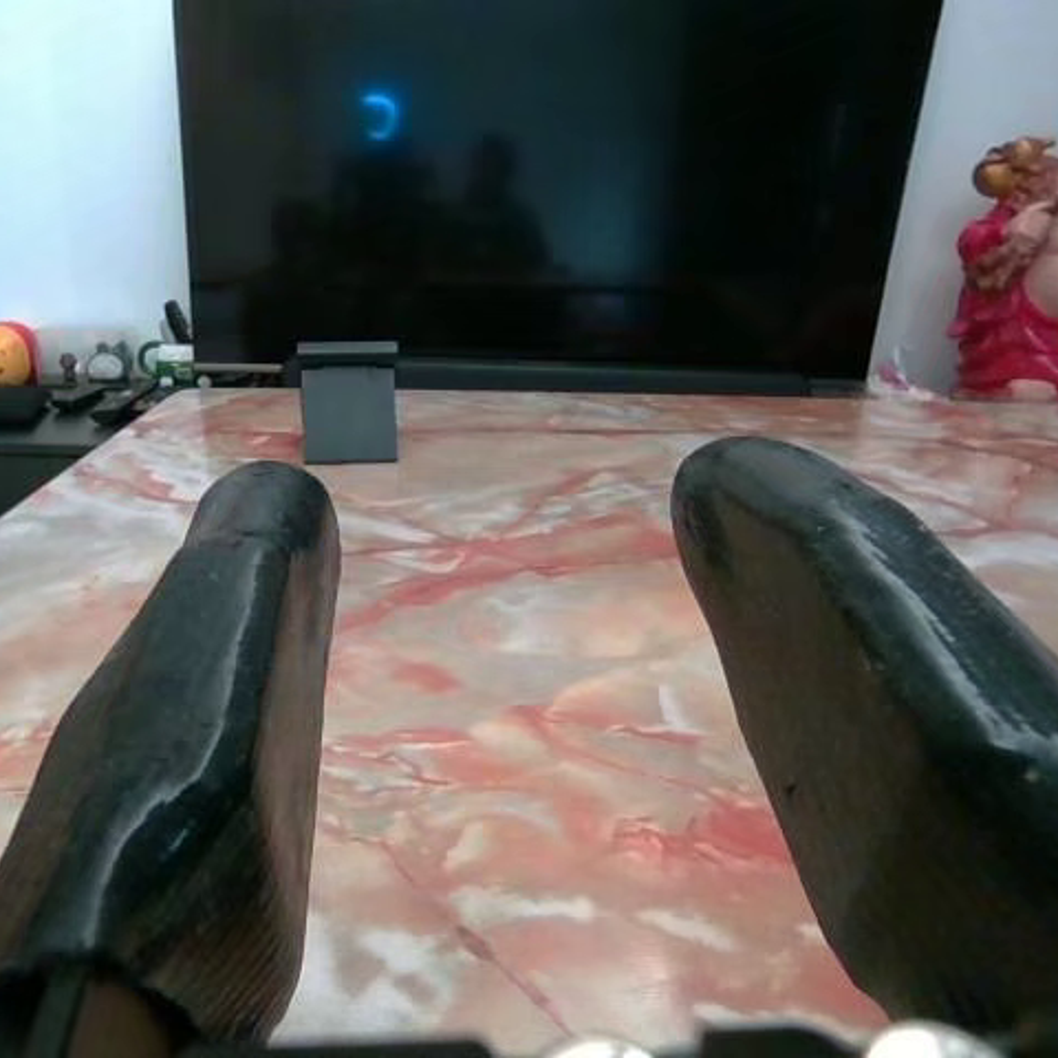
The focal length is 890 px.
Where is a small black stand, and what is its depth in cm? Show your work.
Pixel: (349, 397)
Edges: (301, 404), (396, 401)
Size in the image = √((396 − 301)² + (404 − 401)²) = 95 px
Physical size ≈ 6.6 cm
Distance = focal length × physical size ÷ size in the image = 890 × 6.6 ÷ 95 = 61.8 cm
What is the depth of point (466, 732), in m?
0.31
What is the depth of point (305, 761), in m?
0.07
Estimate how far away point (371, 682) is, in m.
0.34
